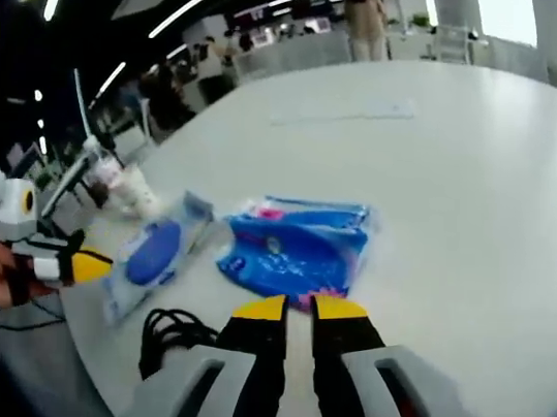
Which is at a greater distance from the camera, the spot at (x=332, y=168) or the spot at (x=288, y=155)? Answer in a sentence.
Measured from the camera, the farther of the spot at (x=332, y=168) and the spot at (x=288, y=155) is the spot at (x=288, y=155).

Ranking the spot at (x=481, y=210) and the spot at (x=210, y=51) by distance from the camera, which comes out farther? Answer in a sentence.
In this photo, of the spot at (x=481, y=210) and the spot at (x=210, y=51), the more distant one is the spot at (x=210, y=51).

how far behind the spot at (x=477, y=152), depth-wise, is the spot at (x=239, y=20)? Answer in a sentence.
Relative to the camera, the spot at (x=239, y=20) is deeper than the spot at (x=477, y=152) by 2346 mm.

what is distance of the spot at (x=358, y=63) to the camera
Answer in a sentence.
From the lens, the spot at (x=358, y=63) is about 713 mm away.

